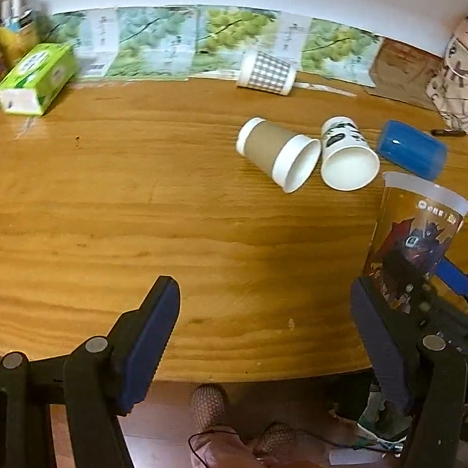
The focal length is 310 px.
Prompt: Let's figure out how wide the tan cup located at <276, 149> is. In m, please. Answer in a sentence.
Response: The estimated width of the tan cup located at <276, 149> is 0.057 m.

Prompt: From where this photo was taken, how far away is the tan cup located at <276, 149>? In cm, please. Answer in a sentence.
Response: The z-distance from the camera to the tan cup located at <276, 149> is 33.9 cm.

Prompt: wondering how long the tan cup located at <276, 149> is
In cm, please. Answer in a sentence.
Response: In real life, the tan cup located at <276, 149> is about 10.0 cm long.

